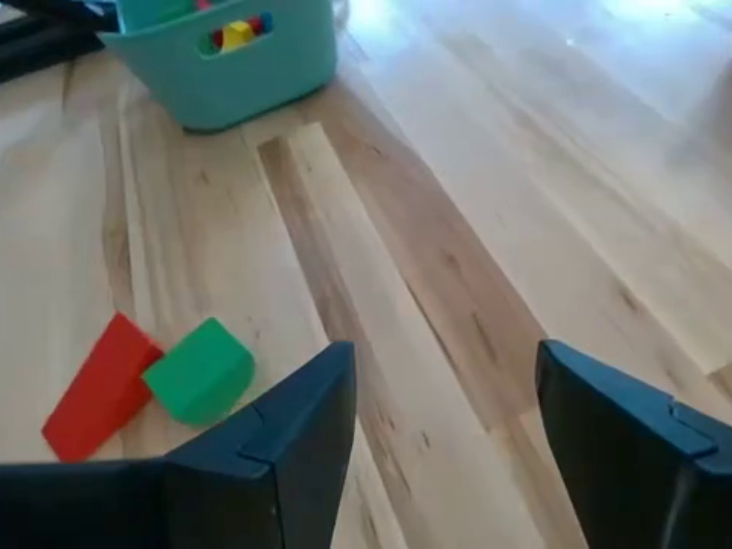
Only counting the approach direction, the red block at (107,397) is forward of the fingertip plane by nine centimetres.
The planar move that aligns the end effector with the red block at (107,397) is fourteen centimetres to the left and seven centimetres down.
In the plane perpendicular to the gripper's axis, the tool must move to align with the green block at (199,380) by ten centimetres to the left and six centimetres down.
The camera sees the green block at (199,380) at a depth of twenty-one centimetres.
